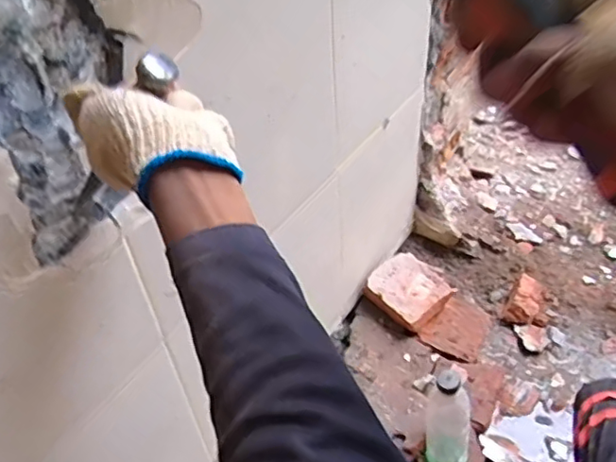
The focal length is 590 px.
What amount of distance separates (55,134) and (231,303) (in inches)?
8.73

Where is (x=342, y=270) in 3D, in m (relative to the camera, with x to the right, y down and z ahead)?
(0.059, 0.068, 1.003)

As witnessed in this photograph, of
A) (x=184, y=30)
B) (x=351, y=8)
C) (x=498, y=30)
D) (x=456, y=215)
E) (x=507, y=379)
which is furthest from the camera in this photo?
(x=456, y=215)

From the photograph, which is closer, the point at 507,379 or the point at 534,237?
the point at 507,379

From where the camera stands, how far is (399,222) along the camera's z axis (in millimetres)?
1090

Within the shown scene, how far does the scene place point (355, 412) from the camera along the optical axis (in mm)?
305

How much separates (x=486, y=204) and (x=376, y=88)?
0.377 meters

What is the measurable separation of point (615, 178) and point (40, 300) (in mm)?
402

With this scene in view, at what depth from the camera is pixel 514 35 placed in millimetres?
245

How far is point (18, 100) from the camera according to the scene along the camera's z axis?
1.325ft

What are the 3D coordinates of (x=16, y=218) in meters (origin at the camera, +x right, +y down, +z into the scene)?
(-0.206, -0.009, 0.421)

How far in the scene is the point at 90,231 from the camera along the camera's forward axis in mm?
486

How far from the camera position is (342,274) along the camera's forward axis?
3.309ft

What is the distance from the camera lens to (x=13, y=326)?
44.4 centimetres

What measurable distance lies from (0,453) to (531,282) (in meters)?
0.845

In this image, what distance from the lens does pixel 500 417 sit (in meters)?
0.905

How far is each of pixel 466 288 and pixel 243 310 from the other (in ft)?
2.810

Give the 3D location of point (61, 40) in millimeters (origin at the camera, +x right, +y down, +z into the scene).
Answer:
(-171, -133, 416)

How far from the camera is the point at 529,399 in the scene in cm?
92.7

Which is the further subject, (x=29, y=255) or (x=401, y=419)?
(x=401, y=419)

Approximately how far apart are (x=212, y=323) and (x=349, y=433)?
9.0 centimetres

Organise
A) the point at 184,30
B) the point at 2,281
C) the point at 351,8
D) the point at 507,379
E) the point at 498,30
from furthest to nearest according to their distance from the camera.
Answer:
the point at 507,379, the point at 351,8, the point at 184,30, the point at 2,281, the point at 498,30

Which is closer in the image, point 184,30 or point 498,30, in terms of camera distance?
point 498,30
